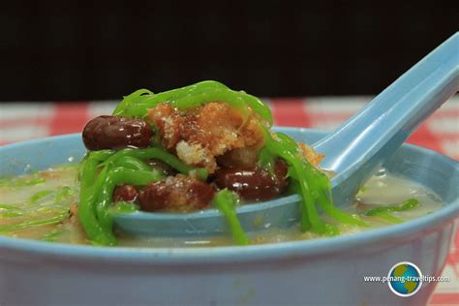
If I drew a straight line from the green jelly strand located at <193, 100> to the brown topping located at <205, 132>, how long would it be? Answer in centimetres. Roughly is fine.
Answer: 1
